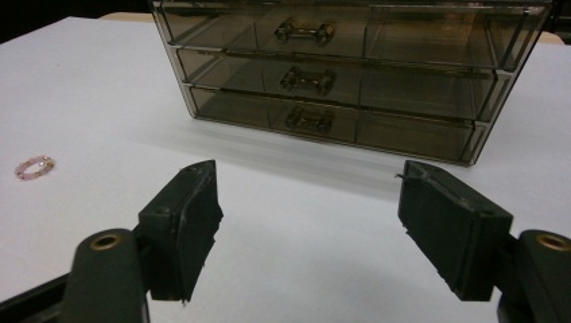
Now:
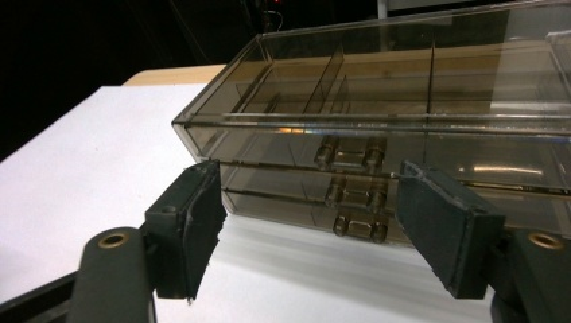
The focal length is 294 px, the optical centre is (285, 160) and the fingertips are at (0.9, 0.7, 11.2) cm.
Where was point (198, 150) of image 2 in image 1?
[171, 37]
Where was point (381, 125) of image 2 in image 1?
[337, 1]
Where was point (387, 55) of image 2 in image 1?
out of view
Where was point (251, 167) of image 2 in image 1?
[216, 54]
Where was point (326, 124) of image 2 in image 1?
[288, 1]
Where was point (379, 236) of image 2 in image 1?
[323, 126]
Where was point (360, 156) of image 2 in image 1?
[313, 33]
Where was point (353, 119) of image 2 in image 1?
out of view
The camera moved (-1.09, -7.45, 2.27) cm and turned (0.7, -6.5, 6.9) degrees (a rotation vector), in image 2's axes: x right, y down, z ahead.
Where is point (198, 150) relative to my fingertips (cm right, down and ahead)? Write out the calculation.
Match in image 1: (171, 37)
Lens distortion: small
With the camera's turn undone = (171, 37) rotated by (-0.7, 6.5, -6.9) degrees = (195, 58)
Shift in y = 58 - 150 = -92 px
Pixels from centre = 58 - 160 = -102 px
Depth = (focal length * move down - pixels from centre * move ahead) / shift = (294 * (-7.45) - (-102) * 2.27) / (-92) = (-2190.3 - (-231.54)) / (-92) = -1958.76 / (-92) = 21.3 cm
Right of the camera = (x - centre x) * depth / focal length = (198 - 285) * 21.3 / 294 = -6.3 cm
Down from the camera = (y - centre y) * depth / focal length = (150 - 160) * 21.3 / 294 = -0.7 cm
Offset = (right, down, depth) - fingertips = (-6.3, -0.7, 21.3) - (0.9, 0.7, 11.2) = (-7.2, -1.4, 10.1) cm
Between the fingers? no
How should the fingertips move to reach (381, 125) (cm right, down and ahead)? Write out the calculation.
Match in image 1: (337, 1)
Lens distortion: small
With the camera's turn undone = (337, 1) rotated by (-0.7, 6.5, -6.9) degrees = (352, -5)
Shift in y = -5 - 125 = -130 px
Pixels from centre = -5 - 160 = -165 px
Depth = (focal length * move down - pixels from centre * move ahead) / shift = (294 * (-7.45) - (-165) * 2.27) / (-130) = (-2190.3 - (-374.55)) / (-130) = -1815.75 / (-130) = 14.0 cm
Right of the camera = (x - centre x) * depth / focal length = (381 - 285) * 14.0 / 294 = 4.6 cm
Down from the camera = (y - centre y) * depth / focal length = (125 - 160) * 14.0 / 294 = -1.7 cm
Offset = (right, down, depth) - fingertips = (4.6, -1.7, 14.0) - (0.9, 0.7, 11.2) = (3.7, -2.4, 2.8) cm
Between the fingers? no
